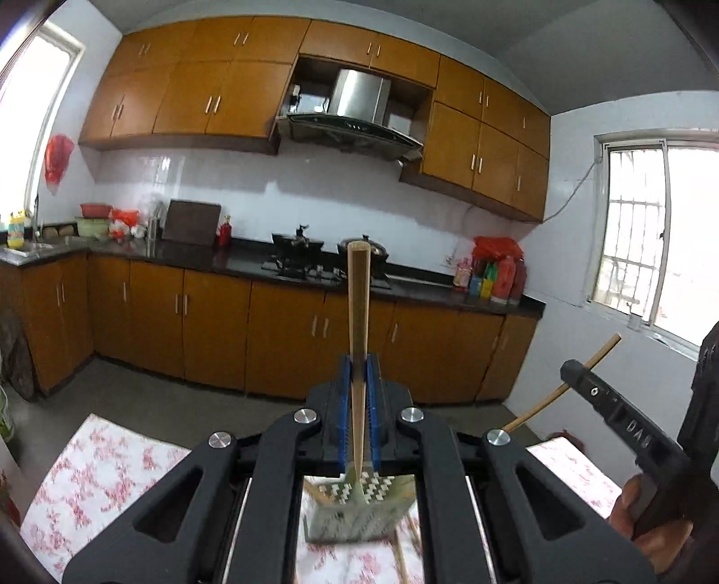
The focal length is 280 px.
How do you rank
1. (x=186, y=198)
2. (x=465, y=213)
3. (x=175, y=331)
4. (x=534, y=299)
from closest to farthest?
1. (x=175, y=331)
2. (x=186, y=198)
3. (x=534, y=299)
4. (x=465, y=213)

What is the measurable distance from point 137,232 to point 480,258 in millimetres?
2584

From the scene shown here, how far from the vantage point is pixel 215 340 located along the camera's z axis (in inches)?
52.44

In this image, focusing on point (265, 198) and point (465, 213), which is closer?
point (265, 198)

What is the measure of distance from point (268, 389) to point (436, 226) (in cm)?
162.8

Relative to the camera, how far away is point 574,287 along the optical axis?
4.792 feet

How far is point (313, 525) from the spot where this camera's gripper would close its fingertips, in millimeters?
296

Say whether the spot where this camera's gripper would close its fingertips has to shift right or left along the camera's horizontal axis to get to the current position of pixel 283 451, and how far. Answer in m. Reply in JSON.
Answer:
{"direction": "left", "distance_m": 0.019}

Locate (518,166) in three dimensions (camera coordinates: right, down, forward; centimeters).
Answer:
(117.6, -92.4, 163.9)

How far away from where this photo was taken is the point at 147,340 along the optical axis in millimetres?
1245

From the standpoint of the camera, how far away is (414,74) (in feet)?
4.446

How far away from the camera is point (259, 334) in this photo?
1.372 metres

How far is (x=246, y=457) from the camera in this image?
6.3 cm

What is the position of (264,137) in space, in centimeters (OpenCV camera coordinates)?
(-52.8, -86.2, 131.2)

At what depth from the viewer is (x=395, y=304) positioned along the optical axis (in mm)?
1477

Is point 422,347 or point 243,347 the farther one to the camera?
point 422,347

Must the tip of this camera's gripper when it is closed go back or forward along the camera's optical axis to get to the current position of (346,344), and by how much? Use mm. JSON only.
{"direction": "forward", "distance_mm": 1348}

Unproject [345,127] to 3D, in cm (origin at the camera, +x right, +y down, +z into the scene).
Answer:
(-7.0, -89.9, 132.4)

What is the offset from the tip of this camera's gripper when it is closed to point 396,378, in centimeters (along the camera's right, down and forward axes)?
(22.4, 48.1, 146.3)

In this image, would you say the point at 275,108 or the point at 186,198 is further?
the point at 186,198

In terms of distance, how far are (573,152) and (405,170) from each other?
1.376 metres

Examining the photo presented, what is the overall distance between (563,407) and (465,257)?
1.371m

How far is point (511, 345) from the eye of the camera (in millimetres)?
1723

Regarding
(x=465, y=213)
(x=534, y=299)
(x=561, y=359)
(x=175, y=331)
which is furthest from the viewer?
(x=465, y=213)

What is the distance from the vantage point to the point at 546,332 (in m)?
1.654

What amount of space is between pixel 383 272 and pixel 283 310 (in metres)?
0.867

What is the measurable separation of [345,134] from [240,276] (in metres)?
0.978
